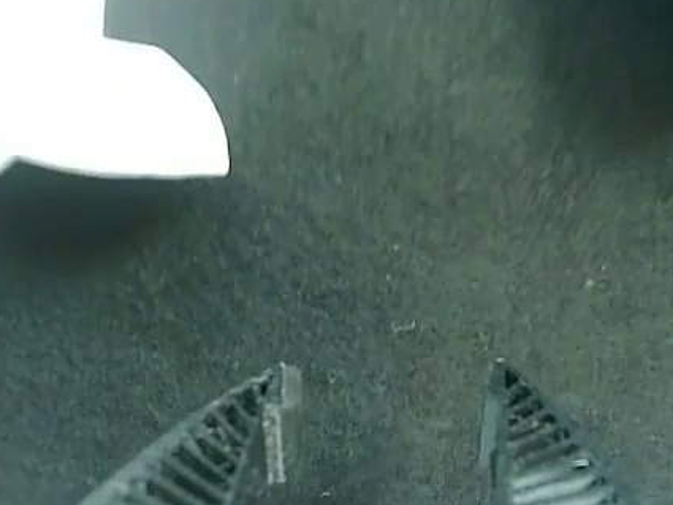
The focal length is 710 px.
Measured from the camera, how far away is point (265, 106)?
15.5cm

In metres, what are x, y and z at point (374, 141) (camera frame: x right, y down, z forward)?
(0.008, -0.024, 0.156)

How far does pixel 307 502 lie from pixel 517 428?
0.065m

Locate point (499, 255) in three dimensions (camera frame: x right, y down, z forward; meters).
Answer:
(0.036, 0.001, 0.158)

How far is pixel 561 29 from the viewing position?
15.7 centimetres

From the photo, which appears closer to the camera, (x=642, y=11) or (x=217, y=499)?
(x=217, y=499)

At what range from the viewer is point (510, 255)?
15.8 centimetres

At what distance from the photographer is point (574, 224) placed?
15.9 cm

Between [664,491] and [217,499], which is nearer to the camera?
[217,499]

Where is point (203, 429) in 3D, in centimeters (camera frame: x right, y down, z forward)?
(-2.0, 2.7, 10.9)

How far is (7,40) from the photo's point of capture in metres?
0.149

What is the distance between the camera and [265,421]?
11.4cm

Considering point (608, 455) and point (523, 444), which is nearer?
point (523, 444)

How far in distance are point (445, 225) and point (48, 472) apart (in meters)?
0.101

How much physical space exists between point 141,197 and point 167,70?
0.089ft

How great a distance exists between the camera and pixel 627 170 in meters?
0.159

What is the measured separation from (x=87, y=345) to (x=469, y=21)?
0.354 feet

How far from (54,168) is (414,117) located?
7.7 centimetres

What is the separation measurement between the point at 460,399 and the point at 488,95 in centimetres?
6.7

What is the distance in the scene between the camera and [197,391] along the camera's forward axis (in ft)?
0.508

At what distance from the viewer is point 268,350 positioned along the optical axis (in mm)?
156
